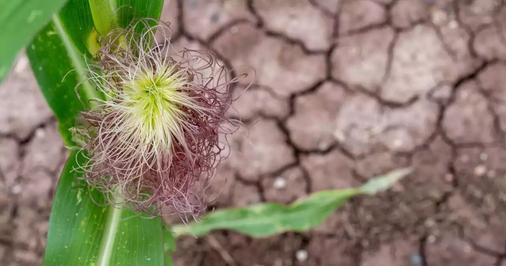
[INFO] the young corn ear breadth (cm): 9
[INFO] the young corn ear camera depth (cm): 30
